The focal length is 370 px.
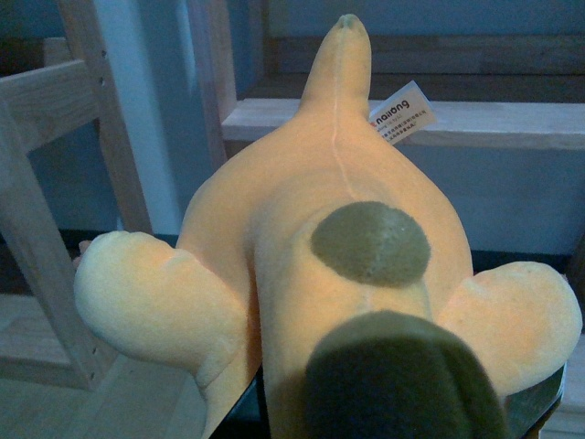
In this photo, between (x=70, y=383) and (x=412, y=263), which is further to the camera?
(x=70, y=383)

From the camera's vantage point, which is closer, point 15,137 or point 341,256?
point 341,256

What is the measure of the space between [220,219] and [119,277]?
0.119 feet

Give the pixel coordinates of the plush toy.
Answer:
(302,229)

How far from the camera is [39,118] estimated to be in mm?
484

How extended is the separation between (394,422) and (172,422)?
65.3 cm

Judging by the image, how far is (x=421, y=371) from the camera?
0.158 feet

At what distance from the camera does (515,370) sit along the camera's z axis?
0.108 meters

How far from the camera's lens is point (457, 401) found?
0.156 feet

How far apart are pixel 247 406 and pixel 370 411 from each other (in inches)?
1.79

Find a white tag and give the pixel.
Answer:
[402,112]

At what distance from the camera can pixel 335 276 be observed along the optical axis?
0.061 m

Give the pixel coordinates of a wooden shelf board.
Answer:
[494, 123]

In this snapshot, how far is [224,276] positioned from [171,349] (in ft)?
0.090

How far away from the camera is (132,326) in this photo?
0.358ft

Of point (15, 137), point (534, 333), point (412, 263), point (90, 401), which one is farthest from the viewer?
point (90, 401)

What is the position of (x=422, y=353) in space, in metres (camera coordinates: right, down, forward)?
(0.018, 0.018, 0.049)

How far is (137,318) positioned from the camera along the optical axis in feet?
0.358

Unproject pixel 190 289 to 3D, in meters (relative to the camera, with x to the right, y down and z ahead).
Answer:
(-0.032, 0.021, 0.113)

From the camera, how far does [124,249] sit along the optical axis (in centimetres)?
11.7
